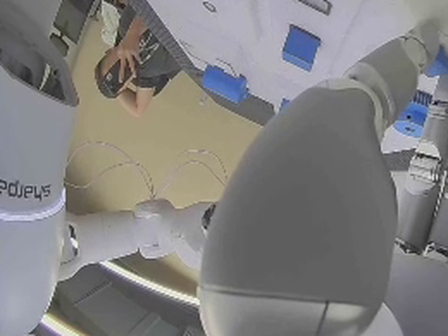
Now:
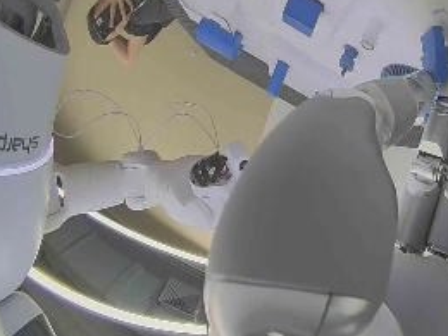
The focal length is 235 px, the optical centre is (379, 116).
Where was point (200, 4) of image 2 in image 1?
[205, 52]
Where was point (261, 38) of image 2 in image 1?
[264, 79]
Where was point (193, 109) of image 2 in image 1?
[204, 156]
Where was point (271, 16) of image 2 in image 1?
[272, 56]
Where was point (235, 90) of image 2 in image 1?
[243, 134]
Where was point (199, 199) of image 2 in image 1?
hidden
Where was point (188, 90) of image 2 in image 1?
[198, 138]
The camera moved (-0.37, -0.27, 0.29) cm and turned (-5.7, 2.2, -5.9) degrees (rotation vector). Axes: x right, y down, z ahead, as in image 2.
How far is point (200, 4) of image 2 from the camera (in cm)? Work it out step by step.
In image 1: (205, 52)
Lens distortion: too large to triangulate
Depth: about 18.2 cm
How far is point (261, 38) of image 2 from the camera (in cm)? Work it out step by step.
In image 1: (264, 79)
Lens distortion: too large to triangulate
Depth: about 25.7 cm
